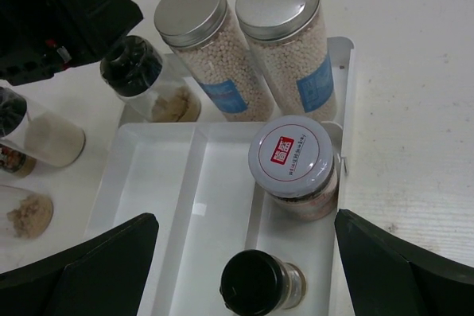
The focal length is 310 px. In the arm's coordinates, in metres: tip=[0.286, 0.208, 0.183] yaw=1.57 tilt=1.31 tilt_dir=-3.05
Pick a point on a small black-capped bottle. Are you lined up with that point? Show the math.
Small black-capped bottle: pixel (254, 283)
Going straight down, the gripper lands at: (306, 265)
Gap right in the image ~ -0.015 m
Gap up in the image ~ -0.024 m
Image right, in the arm's axes = (cos(yaw), sin(yaw)) = (cos(1.57), sin(1.57)) = (0.001, 1.000)
Image up, in the arm's axes = (-sin(yaw), cos(yaw)) = (-1.000, 0.001)
Move = gap right * image right + gap up * image up = -0.015 * (0.001, 1.000) + (-0.024) * (-1.000, 0.001) = (0.024, -0.015) m
Goal = tip + move = (0.286, 0.208) + (0.024, -0.015) = (0.310, 0.193) m
Distance to move = sqrt(0.024**2 + (-0.015)**2) = 0.028 m
Lined up (within 0.02 m)? 0.028 >= 0.02, so no
